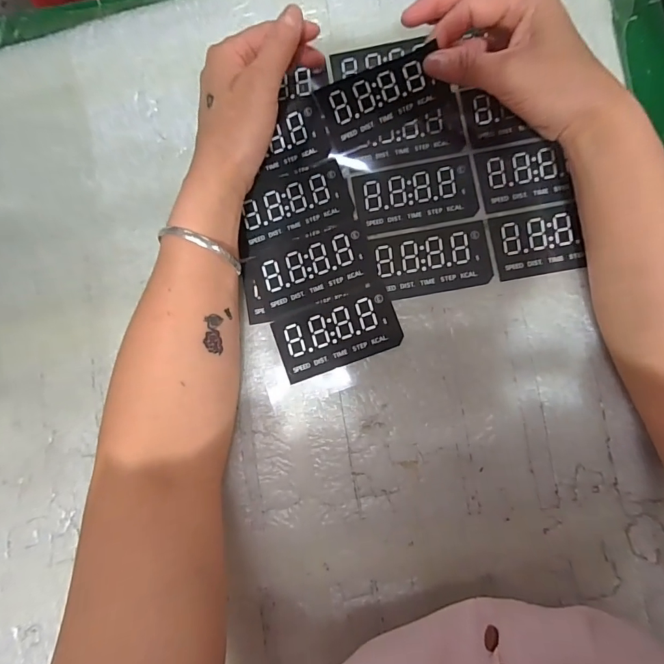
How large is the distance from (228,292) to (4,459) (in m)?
0.221

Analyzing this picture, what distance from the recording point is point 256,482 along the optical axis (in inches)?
11.84

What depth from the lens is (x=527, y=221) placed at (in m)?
0.304

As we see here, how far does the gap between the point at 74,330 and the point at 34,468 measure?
4.27 inches

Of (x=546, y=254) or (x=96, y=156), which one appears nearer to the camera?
(x=546, y=254)

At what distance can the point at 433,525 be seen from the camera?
0.951 ft

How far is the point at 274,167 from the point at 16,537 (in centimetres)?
34.5

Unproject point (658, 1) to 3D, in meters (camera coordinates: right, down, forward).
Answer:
(0.262, -0.264, 0.324)

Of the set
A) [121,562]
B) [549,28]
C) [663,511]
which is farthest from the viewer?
[663,511]

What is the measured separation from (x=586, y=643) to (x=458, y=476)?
11.4cm

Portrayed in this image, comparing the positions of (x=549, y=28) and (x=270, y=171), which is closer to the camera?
(x=549, y=28)

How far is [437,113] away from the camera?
12.51 inches

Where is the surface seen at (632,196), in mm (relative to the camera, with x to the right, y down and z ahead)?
(186, -83, 249)

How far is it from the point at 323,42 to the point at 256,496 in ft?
1.187

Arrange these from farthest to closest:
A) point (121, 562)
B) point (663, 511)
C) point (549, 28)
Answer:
point (663, 511) → point (549, 28) → point (121, 562)

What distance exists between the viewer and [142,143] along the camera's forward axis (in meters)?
0.335

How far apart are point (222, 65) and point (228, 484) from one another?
284 millimetres

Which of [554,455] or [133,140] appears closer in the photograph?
[554,455]

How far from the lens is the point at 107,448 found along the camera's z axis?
0.806 ft

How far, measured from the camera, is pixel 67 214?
13.26 inches

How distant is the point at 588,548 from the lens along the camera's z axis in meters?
0.279

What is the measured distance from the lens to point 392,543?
29.0cm

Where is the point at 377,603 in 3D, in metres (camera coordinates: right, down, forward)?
(0.032, 0.192, 0.287)
